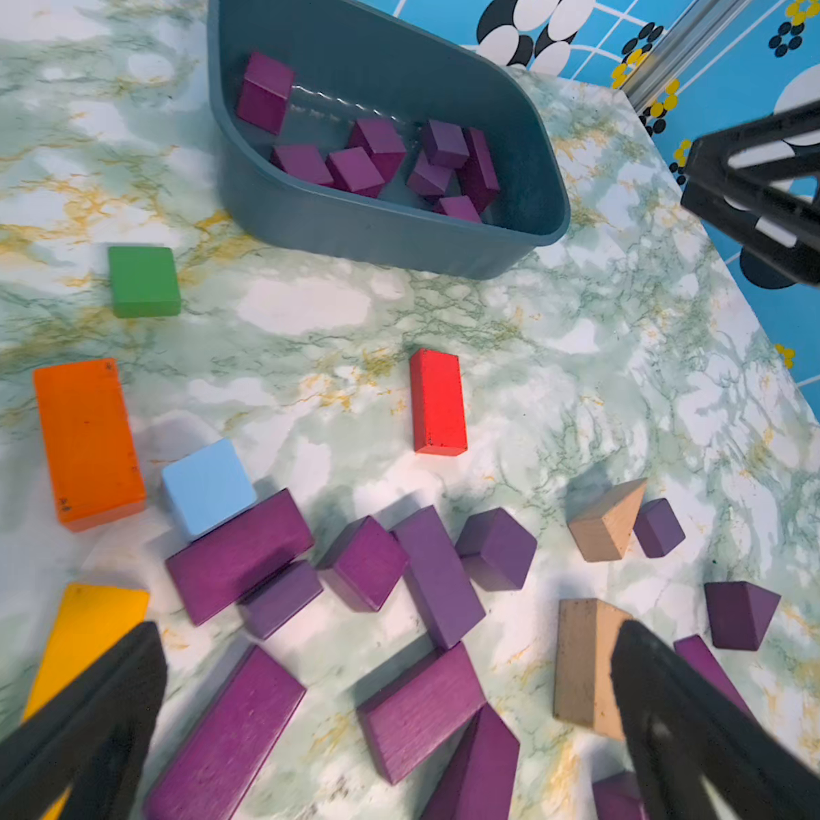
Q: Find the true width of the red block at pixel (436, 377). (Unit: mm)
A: roughly 33 millimetres
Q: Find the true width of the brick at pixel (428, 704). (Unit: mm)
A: roughly 34 millimetres
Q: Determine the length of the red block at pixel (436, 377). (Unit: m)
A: 0.06 metres, roughly.
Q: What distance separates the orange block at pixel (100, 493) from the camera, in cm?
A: The camera is 18 centimetres from the orange block at pixel (100, 493).
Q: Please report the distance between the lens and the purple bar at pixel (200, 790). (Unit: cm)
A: It's about 17 centimetres away.
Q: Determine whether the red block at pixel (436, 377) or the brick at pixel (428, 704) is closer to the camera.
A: The closer one is the brick.
